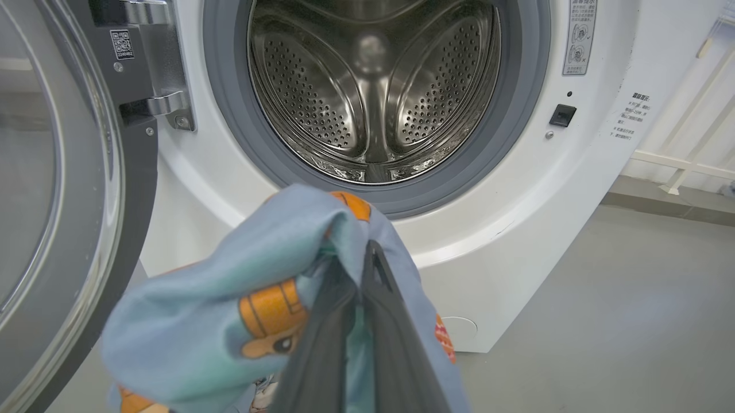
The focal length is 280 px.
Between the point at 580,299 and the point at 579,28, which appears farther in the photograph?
the point at 580,299

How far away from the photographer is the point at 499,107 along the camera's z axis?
29.5cm

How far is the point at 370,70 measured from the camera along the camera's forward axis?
557 millimetres

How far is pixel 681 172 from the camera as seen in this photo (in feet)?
3.532

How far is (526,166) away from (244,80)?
12.47 inches

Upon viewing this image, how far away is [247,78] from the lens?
278 millimetres

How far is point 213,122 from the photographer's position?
0.289 m

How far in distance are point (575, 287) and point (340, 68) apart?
800mm

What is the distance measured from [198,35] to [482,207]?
34.8 centimetres

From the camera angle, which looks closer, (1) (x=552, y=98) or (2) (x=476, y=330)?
(1) (x=552, y=98)

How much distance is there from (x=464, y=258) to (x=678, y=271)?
992mm

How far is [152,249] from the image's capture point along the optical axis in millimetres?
365

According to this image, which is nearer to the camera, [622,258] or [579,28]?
[579,28]

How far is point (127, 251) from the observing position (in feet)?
0.804

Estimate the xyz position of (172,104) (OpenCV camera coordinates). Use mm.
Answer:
(-180, -91, 261)

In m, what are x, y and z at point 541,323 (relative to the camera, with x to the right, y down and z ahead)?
(0.393, 0.272, 0.624)

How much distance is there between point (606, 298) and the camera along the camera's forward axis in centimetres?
71.7

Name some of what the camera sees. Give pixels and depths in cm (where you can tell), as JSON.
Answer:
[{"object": "drum", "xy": [373, 86], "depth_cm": 57.3}, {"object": "grey gasket", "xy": [517, 132], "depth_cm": 30.0}, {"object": "clothes", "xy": [229, 304]}, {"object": "washing machine door", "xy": [74, 229], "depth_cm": 19.7}]
